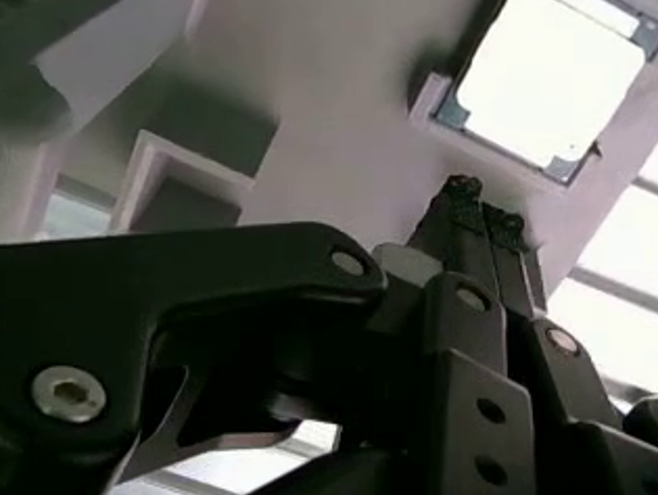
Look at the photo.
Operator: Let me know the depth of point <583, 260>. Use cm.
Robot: roughly 28.2 cm
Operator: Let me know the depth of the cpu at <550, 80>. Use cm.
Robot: roughly 23.2 cm
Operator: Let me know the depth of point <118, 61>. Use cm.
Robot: roughly 18.7 cm
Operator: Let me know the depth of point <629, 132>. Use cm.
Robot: roughly 25.2 cm
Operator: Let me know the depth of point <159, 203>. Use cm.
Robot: roughly 26.4 cm
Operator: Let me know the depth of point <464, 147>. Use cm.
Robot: roughly 24.8 cm
